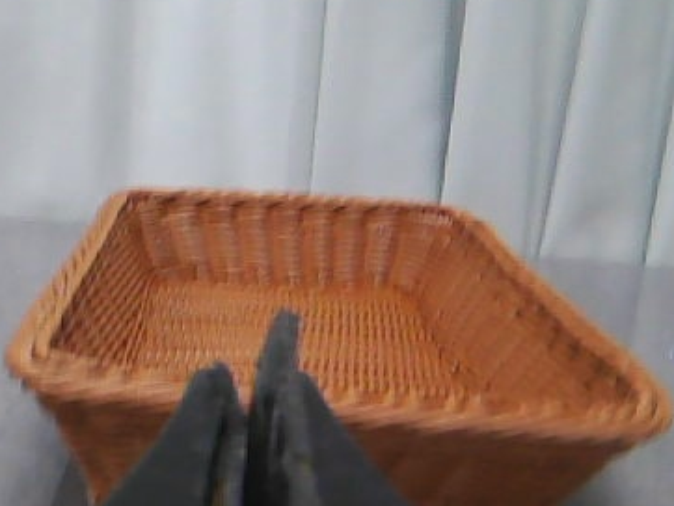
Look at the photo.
Estimate depth: point (276, 28). 0.757 meters.
Estimate the true distance between point (92, 458) and point (337, 464). 0.251 meters.
For point (269, 10) and point (337, 464), which is farther from the camera? Point (269, 10).
In this picture, how far from the camera is point (552, 469)? 0.333 meters.
